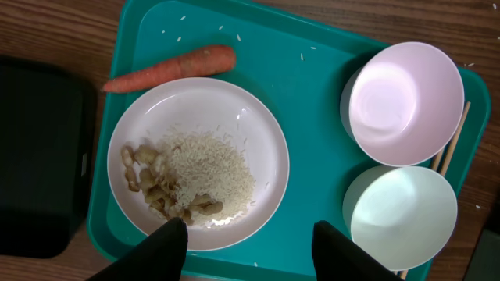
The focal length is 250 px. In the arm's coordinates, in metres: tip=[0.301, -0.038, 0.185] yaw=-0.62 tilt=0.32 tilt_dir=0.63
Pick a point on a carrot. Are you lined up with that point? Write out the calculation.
Carrot: at (211, 61)
Going straight down, the gripper lands at: (232, 146)
Gap right in the image ~ -0.020 m
Gap up in the image ~ 0.085 m
Image right, in the arm's axes = (cos(yaw), sin(yaw)) = (cos(-0.62), sin(-0.62)) = (0.814, -0.581)
Image up, in the arm's axes = (-sin(yaw), cos(yaw)) = (0.581, 0.814)
Move = gap right * image right + gap up * image up = -0.020 * (0.814, -0.581) + 0.085 * (0.581, 0.814) = (0.033, 0.081) m
New position = tip + move = (0.301, -0.038) + (0.033, 0.081) = (0.334, 0.043) m
Length of the move = sqrt(0.033**2 + 0.081**2) = 0.087 m
Lined up (within 0.02 m)? 0.087 >= 0.02, so no
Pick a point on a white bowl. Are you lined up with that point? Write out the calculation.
White bowl: at (195, 104)
Going straight down, the gripper lands at: (232, 146)
Gap right in the image ~ -0.037 m
Gap up in the image ~ 0.043 m
Image right, in the arm's axes = (cos(yaw), sin(yaw)) = (cos(-0.62), sin(-0.62)) = (0.814, -0.581)
Image up, in the arm's axes = (-sin(yaw), cos(yaw)) = (0.581, 0.814)
Move = gap right * image right + gap up * image up = -0.037 * (0.814, -0.581) + 0.043 * (0.581, 0.814) = (-0.005, 0.056) m
New position = tip + move = (0.301, -0.038) + (-0.005, 0.056) = (0.296, 0.018) m
Length of the move = sqrt((-0.005)**2 + 0.056**2) = 0.056 m
Lined up (within 0.02 m)? 0.056 >= 0.02, so no
